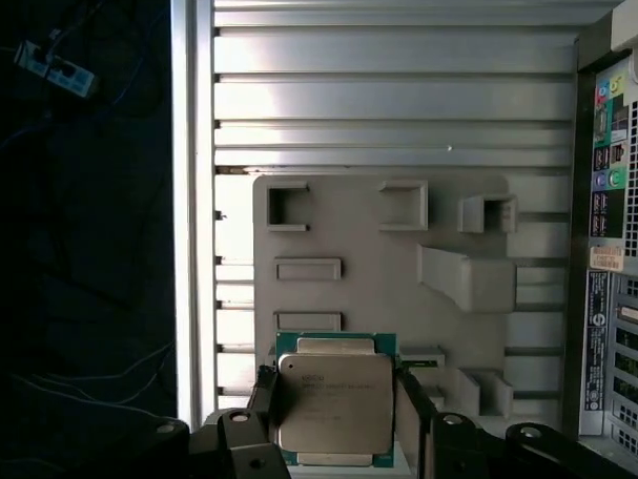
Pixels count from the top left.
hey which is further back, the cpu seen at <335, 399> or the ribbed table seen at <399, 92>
the ribbed table

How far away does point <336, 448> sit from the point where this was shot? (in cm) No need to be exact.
15 cm

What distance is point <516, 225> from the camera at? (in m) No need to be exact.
0.32 m

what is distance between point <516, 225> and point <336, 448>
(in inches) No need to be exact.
9 in

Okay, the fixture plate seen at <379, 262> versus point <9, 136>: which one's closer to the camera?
the fixture plate seen at <379, 262>

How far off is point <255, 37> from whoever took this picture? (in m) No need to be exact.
0.36 m

